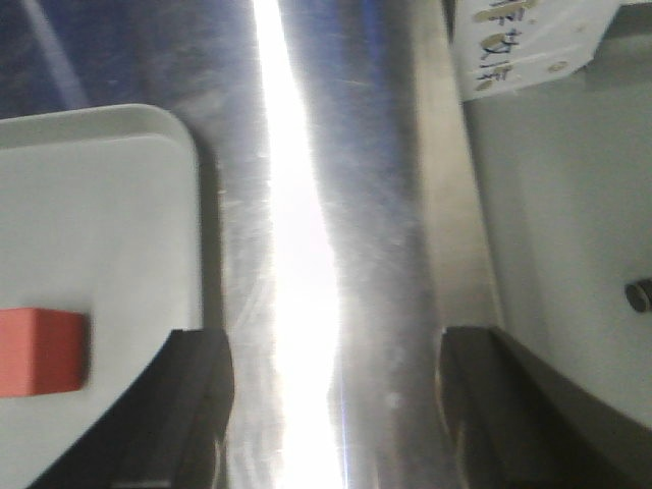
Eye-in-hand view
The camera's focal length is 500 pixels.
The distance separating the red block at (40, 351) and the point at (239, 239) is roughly 10 cm.
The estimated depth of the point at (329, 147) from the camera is 25 cm.
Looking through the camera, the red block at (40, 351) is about 21 cm away.
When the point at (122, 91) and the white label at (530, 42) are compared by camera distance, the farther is the white label at (530, 42).
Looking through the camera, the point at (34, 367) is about 21 cm away.
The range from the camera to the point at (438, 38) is 26 cm.
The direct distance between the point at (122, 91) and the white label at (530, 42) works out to 91 cm.
